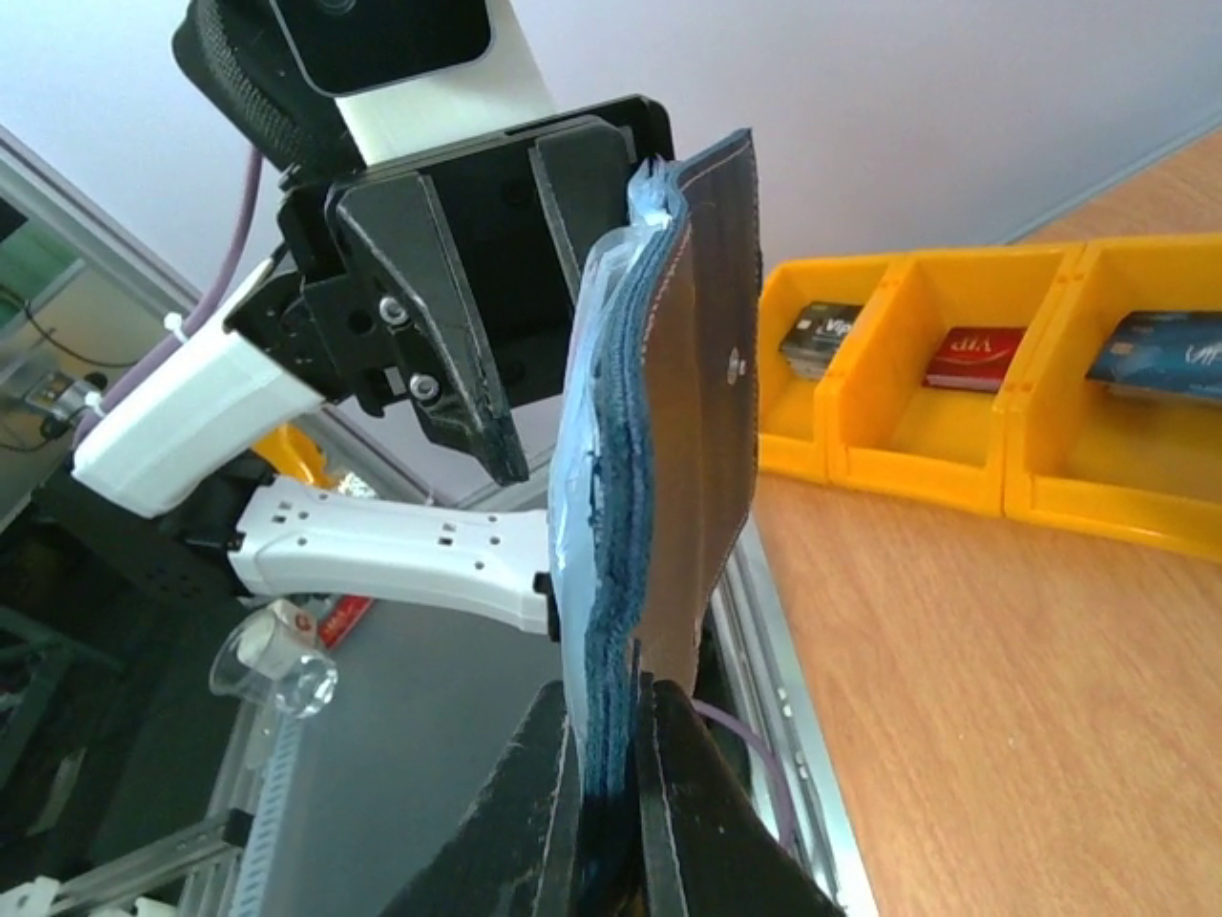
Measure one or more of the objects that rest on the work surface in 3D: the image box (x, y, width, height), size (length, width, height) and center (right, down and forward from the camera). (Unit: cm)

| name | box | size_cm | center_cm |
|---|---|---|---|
| yellow plastic bin | [823, 245, 260, 271] | [17.4, 11.4, 7.7] | [23.3, -4.9, 50.4] |

